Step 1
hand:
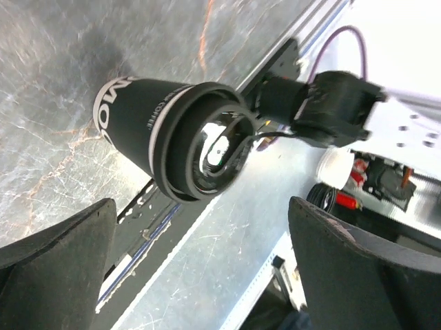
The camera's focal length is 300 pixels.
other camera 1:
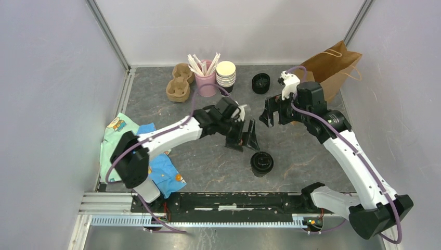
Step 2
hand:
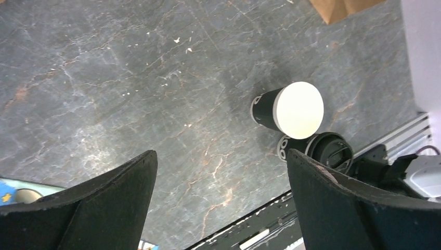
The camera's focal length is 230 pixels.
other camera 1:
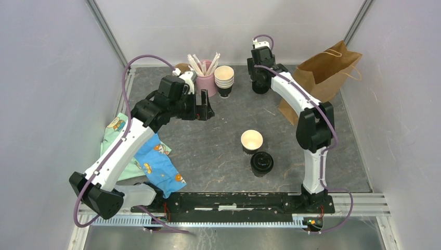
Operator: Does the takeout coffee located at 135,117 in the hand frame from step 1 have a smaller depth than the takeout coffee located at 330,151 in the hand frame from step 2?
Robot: yes
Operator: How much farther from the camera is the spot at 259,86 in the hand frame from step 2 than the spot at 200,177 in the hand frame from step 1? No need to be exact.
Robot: 0.24 m
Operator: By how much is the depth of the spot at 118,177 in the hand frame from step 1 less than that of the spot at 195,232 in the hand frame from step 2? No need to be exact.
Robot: 0.12 m
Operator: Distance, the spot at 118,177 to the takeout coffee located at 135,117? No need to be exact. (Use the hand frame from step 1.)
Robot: 0.12 m
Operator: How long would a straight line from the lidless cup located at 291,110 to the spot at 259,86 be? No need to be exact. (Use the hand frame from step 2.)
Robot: 0.12 m
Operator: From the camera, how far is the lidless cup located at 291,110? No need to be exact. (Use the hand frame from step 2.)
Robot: 0.34 m
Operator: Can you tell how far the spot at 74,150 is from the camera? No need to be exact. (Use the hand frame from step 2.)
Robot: 0.33 m
